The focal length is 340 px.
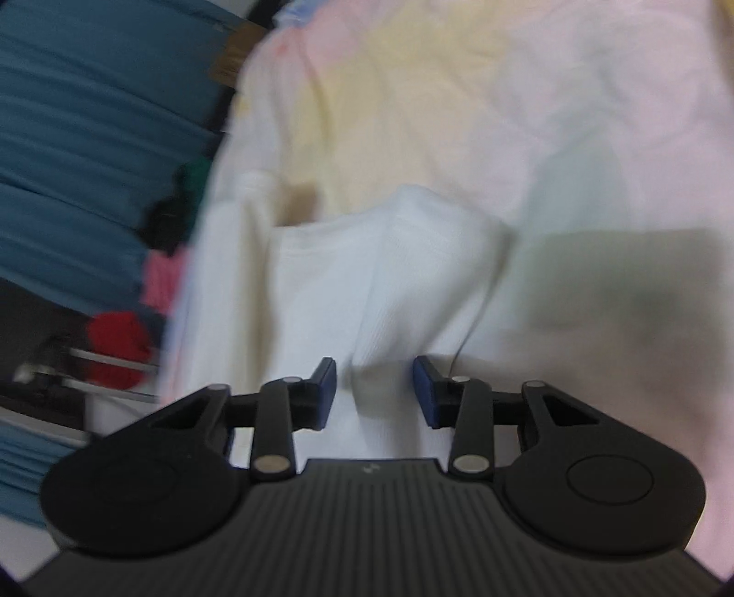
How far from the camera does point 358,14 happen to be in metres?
0.335

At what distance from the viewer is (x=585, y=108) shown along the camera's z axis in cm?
13.8

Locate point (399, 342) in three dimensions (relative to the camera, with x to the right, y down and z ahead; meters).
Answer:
(0.011, 0.022, 0.143)

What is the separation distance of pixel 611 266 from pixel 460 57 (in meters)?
0.189

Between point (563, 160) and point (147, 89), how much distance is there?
6.202ft

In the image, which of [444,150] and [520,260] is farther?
[444,150]

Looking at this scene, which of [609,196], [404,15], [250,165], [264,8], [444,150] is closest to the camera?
[609,196]

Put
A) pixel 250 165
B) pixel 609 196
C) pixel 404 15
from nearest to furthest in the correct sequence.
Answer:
pixel 609 196
pixel 404 15
pixel 250 165

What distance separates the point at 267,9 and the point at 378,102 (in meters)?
1.456

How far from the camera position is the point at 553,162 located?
152mm

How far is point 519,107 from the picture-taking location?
6.73 inches

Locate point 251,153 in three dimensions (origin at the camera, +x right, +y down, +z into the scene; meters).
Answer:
(-0.177, -0.198, 0.448)

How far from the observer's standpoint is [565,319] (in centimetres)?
13.6

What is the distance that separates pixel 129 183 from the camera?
1.291m

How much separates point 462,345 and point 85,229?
1.777 m

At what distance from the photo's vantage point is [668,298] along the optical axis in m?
0.103

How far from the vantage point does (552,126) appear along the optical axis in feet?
0.505

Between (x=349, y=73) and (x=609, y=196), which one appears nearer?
(x=609, y=196)

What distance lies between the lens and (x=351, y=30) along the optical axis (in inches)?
13.10

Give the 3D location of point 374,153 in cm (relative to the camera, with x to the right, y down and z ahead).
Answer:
(0.1, -10.7, 25.5)

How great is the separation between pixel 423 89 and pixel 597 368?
22.4cm

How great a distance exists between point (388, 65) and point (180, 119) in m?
1.602

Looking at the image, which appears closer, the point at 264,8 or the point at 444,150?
the point at 444,150
